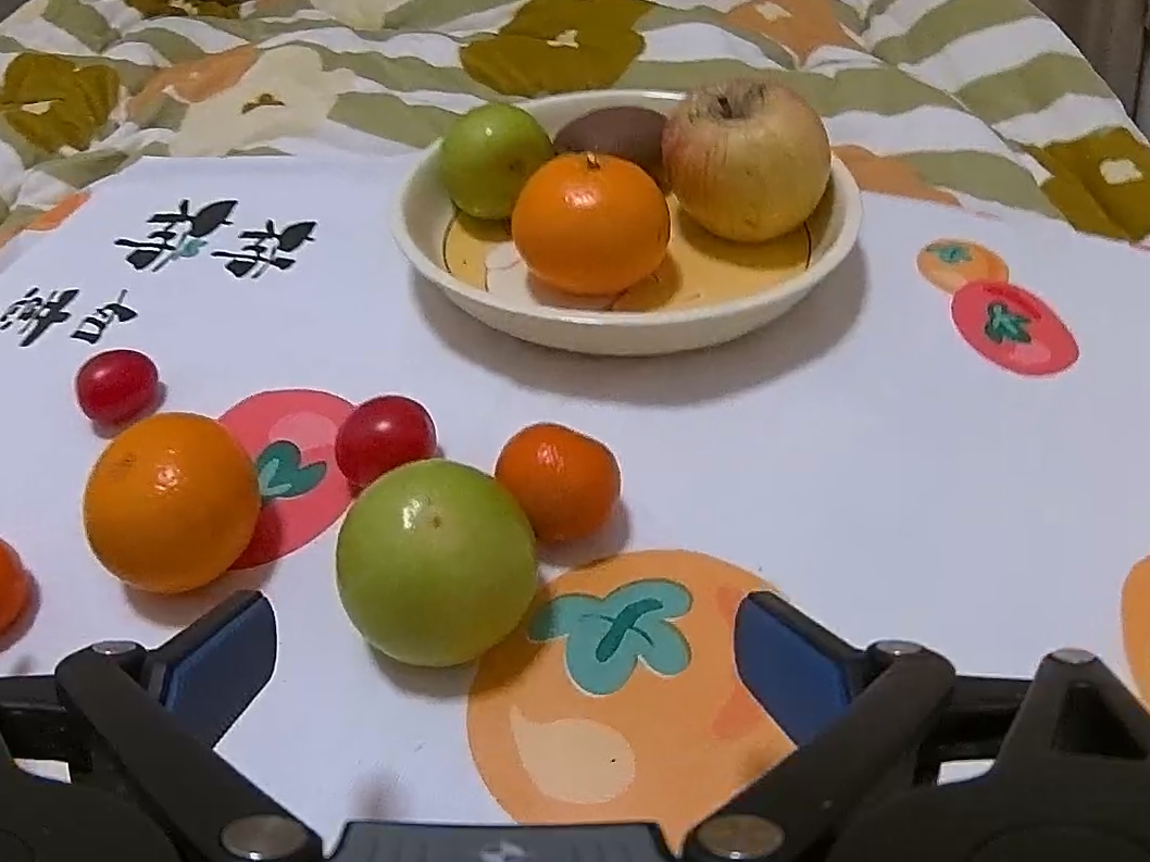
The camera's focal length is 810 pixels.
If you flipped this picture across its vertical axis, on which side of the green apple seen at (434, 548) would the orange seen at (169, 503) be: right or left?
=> right
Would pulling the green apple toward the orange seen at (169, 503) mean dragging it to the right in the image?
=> no
